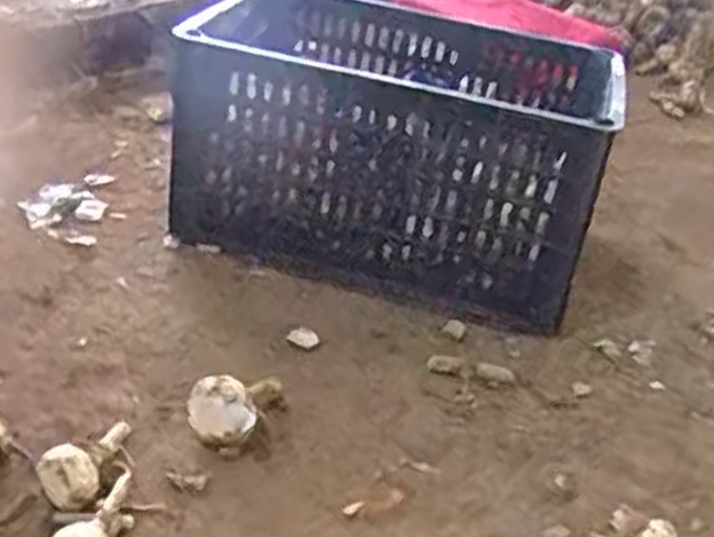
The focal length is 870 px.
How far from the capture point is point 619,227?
1229 millimetres

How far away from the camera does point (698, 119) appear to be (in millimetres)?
1619

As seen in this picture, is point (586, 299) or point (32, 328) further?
point (586, 299)

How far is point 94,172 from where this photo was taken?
1146 millimetres

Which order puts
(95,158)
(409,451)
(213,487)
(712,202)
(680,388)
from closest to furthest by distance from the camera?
(213,487), (409,451), (680,388), (95,158), (712,202)

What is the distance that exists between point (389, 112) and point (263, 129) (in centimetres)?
13.5

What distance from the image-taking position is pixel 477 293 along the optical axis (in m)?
0.946

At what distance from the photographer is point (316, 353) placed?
854 millimetres

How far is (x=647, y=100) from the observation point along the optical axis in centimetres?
171.3

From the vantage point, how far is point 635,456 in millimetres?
774

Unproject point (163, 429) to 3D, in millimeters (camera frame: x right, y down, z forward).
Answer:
(-162, 134, 729)

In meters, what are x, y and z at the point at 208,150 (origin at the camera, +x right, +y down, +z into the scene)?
(-0.162, -0.129, 0.953)

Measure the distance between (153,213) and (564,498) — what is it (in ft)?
1.924

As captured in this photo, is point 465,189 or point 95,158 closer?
point 465,189

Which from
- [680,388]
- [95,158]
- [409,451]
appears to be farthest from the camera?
[95,158]

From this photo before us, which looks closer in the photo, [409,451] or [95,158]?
[409,451]

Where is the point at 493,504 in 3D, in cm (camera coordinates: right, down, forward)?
(11.1, 19.1, 71.0)

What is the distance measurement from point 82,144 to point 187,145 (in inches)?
12.07

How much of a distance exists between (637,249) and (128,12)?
0.902 metres

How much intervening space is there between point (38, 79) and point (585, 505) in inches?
39.42

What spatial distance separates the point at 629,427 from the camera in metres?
0.808

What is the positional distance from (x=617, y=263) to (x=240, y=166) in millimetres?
521

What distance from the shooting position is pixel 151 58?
1.426 m
